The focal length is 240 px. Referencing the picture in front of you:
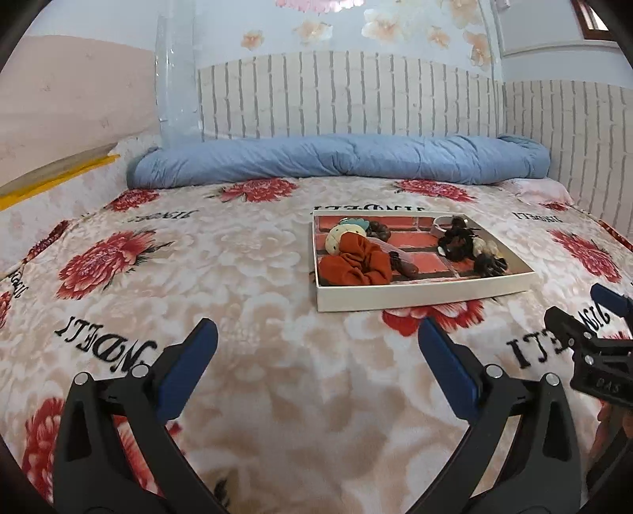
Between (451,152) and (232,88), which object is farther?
(232,88)

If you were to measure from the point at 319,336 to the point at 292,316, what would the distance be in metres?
0.04

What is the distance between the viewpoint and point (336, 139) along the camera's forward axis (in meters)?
0.88

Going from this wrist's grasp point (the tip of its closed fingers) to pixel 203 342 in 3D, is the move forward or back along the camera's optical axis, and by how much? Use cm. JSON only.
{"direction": "back", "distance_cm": 3.7}

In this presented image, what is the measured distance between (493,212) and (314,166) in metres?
0.61

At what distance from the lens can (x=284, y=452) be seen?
0.417 ft

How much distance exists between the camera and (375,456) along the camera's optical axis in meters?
0.12

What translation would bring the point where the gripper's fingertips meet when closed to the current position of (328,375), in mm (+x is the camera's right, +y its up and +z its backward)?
(11, -72, -62)

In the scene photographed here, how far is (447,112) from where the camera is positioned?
3.487 feet

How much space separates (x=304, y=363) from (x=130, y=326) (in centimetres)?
21.5

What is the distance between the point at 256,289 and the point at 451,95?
143.1 cm

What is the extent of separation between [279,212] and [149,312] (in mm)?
359

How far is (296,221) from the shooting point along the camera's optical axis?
49.4cm

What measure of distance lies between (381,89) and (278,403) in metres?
1.35

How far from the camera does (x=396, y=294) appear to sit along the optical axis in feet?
0.82

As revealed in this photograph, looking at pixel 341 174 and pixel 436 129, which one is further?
pixel 436 129

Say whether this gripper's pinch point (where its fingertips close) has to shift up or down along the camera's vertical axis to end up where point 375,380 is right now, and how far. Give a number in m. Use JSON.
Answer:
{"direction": "down", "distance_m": 0.076}

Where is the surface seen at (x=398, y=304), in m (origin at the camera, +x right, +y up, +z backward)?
(0.091, -0.058, -0.258)

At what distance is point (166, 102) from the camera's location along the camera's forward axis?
100.6cm

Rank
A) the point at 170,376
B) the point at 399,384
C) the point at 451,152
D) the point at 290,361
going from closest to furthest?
the point at 170,376 → the point at 399,384 → the point at 290,361 → the point at 451,152

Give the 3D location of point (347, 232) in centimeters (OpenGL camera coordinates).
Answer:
(3.9, 2.5, -31.3)

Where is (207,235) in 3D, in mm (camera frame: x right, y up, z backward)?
(-210, 31, -440)

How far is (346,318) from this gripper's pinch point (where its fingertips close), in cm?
13.4

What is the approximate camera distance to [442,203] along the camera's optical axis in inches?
22.55

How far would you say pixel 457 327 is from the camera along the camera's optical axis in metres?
0.23

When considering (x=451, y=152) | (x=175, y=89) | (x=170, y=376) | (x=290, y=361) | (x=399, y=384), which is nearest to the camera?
(x=170, y=376)
